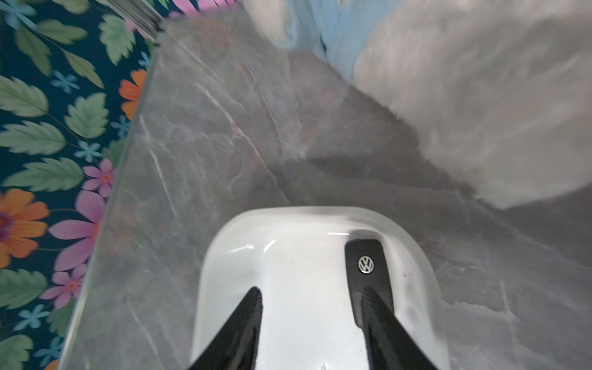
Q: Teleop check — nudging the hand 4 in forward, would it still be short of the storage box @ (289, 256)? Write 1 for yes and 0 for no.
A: 0
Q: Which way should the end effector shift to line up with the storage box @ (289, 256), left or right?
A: left
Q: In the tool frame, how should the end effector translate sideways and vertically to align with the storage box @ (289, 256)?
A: left: 0.5 in; down: 2.2 in
